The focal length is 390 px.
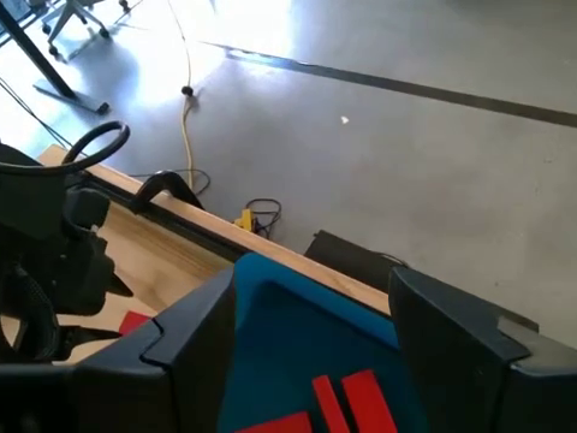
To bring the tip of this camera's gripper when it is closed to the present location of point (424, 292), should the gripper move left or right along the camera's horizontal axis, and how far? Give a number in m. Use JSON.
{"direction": "right", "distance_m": 0.022}

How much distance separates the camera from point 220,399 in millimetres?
88

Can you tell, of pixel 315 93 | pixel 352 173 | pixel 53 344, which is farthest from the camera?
pixel 315 93

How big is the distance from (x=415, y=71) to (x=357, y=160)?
0.628 m

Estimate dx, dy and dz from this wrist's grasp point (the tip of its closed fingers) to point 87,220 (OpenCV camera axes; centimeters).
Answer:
(-17.1, -1.6, 20.0)

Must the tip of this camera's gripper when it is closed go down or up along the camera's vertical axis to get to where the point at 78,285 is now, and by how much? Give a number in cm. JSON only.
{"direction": "down", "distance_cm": 3.2}

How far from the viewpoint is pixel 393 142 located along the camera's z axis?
5.582 ft

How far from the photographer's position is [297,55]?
2.213 meters

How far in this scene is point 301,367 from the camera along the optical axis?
0.393 m

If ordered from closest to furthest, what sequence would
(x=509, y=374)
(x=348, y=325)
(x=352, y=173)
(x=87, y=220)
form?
(x=509, y=374)
(x=87, y=220)
(x=348, y=325)
(x=352, y=173)

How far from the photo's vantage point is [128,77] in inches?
96.50

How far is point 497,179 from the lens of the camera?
1.483 meters

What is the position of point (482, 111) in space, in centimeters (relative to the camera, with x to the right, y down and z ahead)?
(83.6, -45.4, 169.3)

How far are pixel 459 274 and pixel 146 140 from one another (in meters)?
1.651

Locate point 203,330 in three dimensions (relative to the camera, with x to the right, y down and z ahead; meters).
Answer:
(-0.016, 0.021, 0.073)

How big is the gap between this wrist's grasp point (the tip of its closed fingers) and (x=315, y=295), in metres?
0.295

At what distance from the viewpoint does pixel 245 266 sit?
1.328 feet

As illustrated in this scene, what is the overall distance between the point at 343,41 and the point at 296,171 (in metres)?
0.956

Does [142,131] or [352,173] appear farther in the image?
[142,131]

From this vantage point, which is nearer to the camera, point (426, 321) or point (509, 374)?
point (509, 374)

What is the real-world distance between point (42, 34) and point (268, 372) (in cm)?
353.3

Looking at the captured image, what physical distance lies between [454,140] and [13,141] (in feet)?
8.074

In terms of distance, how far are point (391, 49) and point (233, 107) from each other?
2.905 ft

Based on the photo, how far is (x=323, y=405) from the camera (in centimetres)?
34.1

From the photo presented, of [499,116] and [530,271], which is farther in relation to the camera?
[499,116]

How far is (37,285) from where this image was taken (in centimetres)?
26.0

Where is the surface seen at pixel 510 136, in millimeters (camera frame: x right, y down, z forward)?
(894, -323, 1586)
